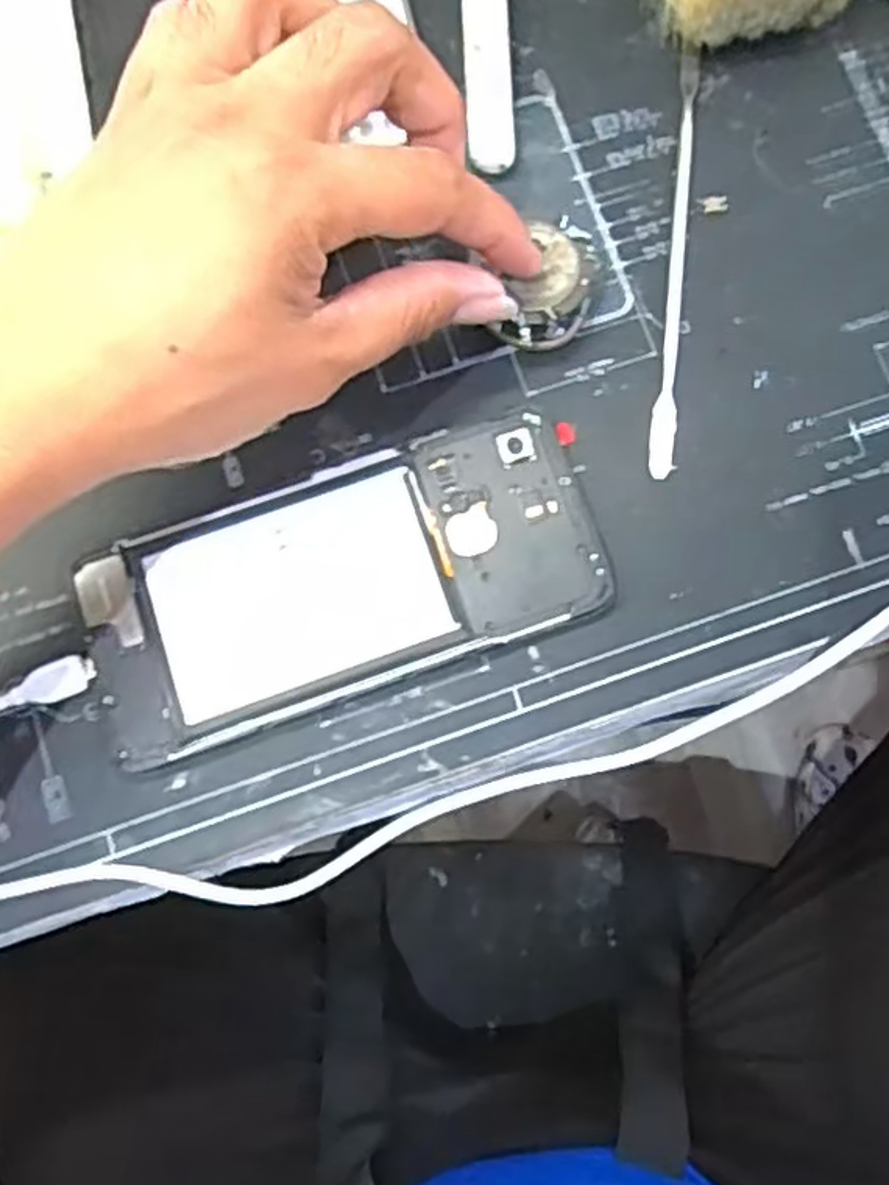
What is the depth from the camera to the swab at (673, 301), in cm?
32.0
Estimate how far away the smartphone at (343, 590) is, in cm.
29.6
